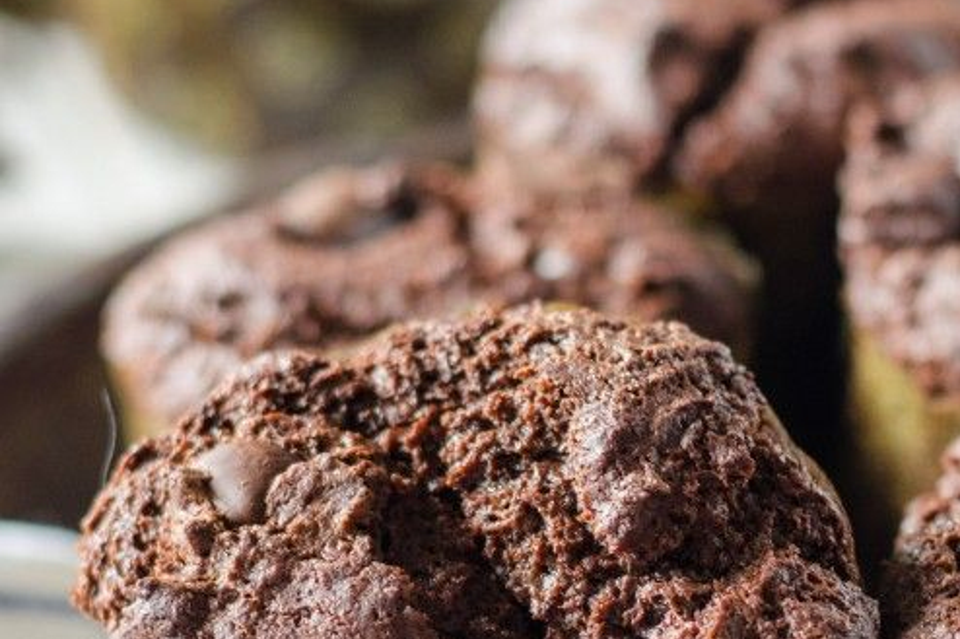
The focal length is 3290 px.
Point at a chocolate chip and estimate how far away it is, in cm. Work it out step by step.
Pixel: (346, 206)
Opposite edges: (278, 212), (416, 201)
Size in the image = sqrt((416 - 278)^2 + (212 - 201)^2) = 138 px
Physical size: about 1.5 cm
Distance = focal length * physical size / size in the image = 3290 * 1.5 / 138 = 35.8 cm
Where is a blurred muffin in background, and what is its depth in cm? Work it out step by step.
Pixel: (401, 272)
Opposite edges: (107, 309), (731, 243)
Size in the image = sqrt((731 - 107)^2 + (309 - 243)^2) = 627 px
Physical size: about 6.6 cm
Distance = focal length * physical size / size in the image = 3290 * 6.6 / 627 = 34.6 cm
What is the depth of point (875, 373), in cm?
34.3
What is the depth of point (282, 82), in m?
0.52
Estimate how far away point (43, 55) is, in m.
0.57
